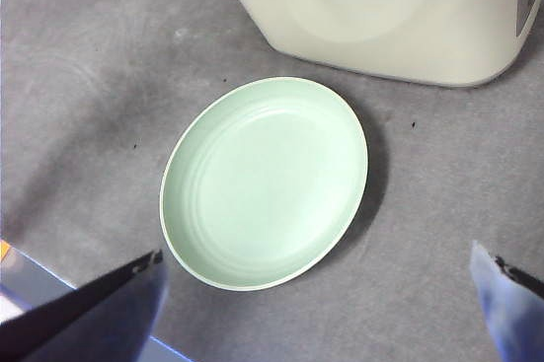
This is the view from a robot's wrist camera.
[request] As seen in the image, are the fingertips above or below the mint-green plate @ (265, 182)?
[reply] In the image, the fingertips are below the mint-green plate @ (265, 182).
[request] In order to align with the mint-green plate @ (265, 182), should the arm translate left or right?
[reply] The mint-green plate @ (265, 182)? left.
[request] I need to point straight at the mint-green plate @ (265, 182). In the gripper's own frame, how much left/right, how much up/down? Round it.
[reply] It's 5 centimeters left and 8 centimeters down in the gripper's frame.
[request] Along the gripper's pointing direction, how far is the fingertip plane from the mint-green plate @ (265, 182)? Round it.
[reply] 26 centimeters.
